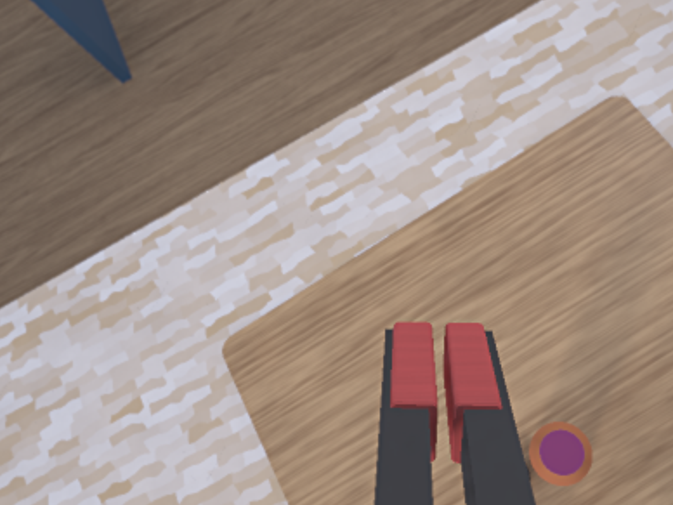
Work out how far the bottle at pixel x=561, y=453 is from point x=437, y=117. Tell me briefly.
Answer: roughly 38 cm
Work out how far point x=73, y=80 is from point x=514, y=186. Tell me briefly.
Answer: roughly 202 cm
Work out how far point x=165, y=318 is from point x=276, y=209. Tell me briefly.
Answer: roughly 17 cm
Work out how far point x=40, y=396 is from point x=146, y=92. Tell me briefly.
Answer: roughly 159 cm
Now determine: point x=73, y=80 or the bottle at pixel x=561, y=453, which is farther from the camera? Answer in a sentence.
Answer: It would be point x=73, y=80.
Guess how far point x=437, y=117 is from the lens. Tell me briefly.
Answer: Around 64 cm.
Please tell me the depth of point x=514, y=186 as seen from the camera. Tell me briefly.
Answer: 58 cm.
